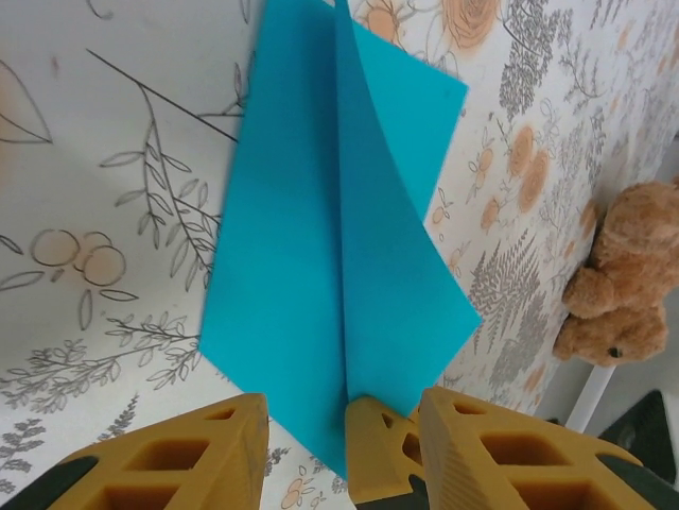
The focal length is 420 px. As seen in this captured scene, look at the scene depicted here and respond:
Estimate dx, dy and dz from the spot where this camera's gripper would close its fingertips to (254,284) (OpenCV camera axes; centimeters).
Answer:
(-2.6, -2.6, 3.2)

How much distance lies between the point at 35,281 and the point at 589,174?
1.308ft

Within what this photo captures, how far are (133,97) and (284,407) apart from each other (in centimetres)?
11.7

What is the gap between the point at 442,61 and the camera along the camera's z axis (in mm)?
153

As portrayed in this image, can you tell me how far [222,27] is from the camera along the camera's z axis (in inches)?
3.62

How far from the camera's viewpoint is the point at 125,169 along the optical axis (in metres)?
0.088

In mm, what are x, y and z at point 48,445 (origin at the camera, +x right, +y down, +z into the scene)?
(-68, 45, 98)

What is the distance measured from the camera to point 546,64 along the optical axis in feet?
0.713

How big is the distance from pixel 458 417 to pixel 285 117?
0.270 feet

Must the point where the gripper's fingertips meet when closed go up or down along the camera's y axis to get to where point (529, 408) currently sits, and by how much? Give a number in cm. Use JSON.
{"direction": "down", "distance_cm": 18.2}

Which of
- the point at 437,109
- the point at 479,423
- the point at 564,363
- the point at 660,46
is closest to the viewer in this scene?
the point at 479,423

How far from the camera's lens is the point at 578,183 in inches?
13.48

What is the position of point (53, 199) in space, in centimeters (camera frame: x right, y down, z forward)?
(-5.5, -1.1, 8.1)

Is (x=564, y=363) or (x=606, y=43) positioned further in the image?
(x=564, y=363)

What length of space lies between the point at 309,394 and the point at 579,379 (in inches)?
27.96

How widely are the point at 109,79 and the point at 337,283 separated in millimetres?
92

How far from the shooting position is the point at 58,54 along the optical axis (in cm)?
7.3

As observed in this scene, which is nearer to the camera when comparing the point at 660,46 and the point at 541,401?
the point at 660,46

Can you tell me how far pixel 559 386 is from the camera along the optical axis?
0.720m

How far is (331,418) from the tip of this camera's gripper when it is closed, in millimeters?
91

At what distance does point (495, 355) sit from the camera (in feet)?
1.155

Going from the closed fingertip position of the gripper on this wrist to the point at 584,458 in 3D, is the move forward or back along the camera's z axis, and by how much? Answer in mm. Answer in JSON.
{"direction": "back", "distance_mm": 32}

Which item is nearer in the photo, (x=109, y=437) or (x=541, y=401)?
(x=109, y=437)

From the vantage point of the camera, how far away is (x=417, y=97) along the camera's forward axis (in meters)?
0.146

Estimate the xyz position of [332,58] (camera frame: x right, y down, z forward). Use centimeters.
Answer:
(-0.1, -5.3, 11.2)

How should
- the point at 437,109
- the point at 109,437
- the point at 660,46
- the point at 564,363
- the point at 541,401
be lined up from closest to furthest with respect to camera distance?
the point at 109,437, the point at 437,109, the point at 660,46, the point at 541,401, the point at 564,363

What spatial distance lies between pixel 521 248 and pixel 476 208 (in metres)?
0.098
